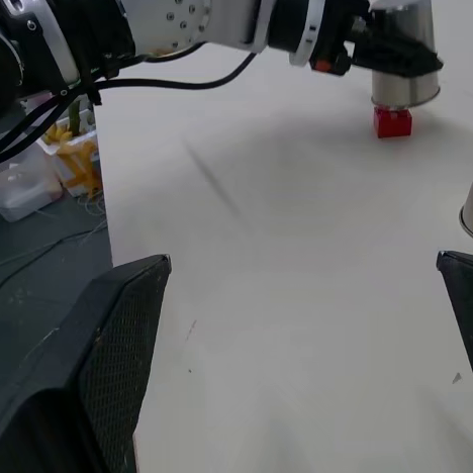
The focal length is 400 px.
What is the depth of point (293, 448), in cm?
18.2
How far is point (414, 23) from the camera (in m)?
0.29
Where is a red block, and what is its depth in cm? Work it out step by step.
Location: (391, 120)
Opposite edges: (374, 122), (411, 122)
Size in the image = 411 − 374 = 37 px
True size ≈ 3.3 cm
Distance = focal length × true size ÷ size in the image = 400 × 3.3 ÷ 37 = 35.7 cm
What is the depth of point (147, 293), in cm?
8.6
